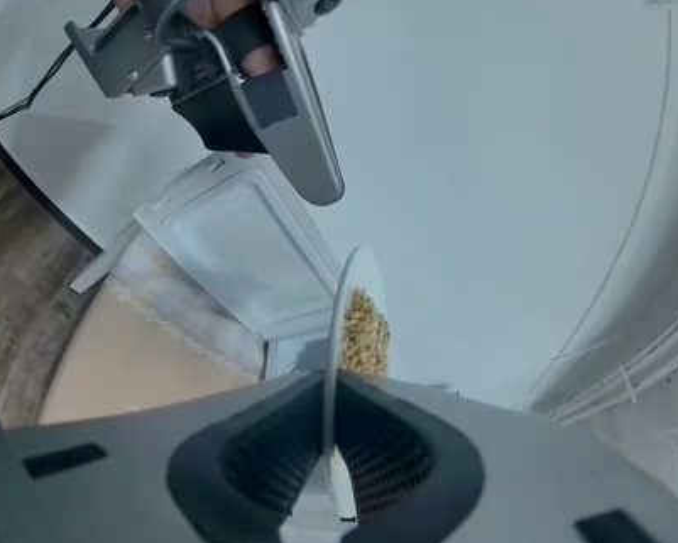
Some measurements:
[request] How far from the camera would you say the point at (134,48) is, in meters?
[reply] 0.083
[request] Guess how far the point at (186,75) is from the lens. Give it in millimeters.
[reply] 113
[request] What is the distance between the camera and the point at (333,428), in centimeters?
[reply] 9.6
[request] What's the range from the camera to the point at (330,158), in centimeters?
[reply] 12.9
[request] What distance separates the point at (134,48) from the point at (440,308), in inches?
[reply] 47.0
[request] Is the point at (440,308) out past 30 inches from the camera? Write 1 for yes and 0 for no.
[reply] 1
